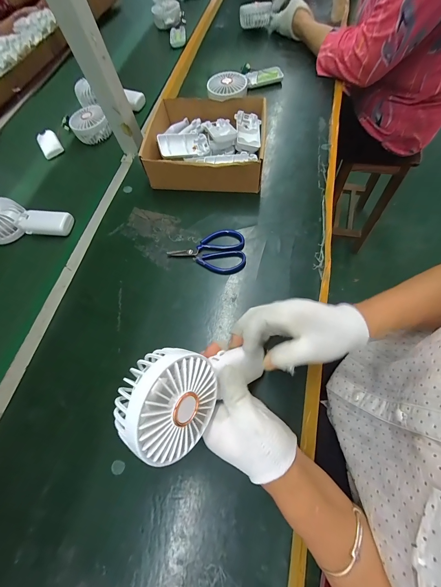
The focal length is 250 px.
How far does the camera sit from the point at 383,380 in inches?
12.65

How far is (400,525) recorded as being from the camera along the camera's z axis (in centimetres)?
21.3

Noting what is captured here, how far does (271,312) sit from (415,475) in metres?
0.19

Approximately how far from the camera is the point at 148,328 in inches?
14.66

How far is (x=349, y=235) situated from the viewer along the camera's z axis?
109.5cm

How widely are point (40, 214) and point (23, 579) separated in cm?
51.1

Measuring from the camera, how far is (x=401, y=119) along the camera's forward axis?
1.998 ft

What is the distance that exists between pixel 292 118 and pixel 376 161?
41.3 centimetres

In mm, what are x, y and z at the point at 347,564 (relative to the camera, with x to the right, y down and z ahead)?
(116, 247, 227)

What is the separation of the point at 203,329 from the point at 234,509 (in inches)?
8.49

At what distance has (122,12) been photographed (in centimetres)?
92.7

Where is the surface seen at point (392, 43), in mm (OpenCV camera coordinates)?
(329, -478, 476)

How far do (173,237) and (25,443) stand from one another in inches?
14.07

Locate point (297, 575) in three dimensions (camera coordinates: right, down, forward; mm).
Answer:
(81, 297, 262)

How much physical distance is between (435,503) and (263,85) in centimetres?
76.2

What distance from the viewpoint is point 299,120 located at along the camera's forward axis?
0.54 meters

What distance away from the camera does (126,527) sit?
28.1 centimetres

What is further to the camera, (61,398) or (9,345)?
(9,345)

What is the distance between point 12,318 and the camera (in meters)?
0.54

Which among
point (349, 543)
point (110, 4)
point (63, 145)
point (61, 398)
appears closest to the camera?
point (349, 543)

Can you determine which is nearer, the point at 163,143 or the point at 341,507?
the point at 341,507

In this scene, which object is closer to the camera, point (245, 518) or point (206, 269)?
point (245, 518)

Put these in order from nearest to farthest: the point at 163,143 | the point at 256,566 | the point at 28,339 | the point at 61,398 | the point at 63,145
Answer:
1. the point at 256,566
2. the point at 61,398
3. the point at 28,339
4. the point at 163,143
5. the point at 63,145
